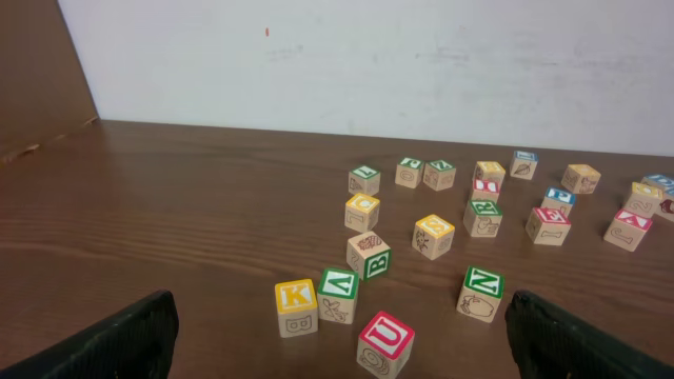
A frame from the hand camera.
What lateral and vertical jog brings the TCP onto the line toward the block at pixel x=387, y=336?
You'd go 34 millimeters to the right and 125 millimeters down.
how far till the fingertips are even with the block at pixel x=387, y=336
Approx. 99 millimeters.
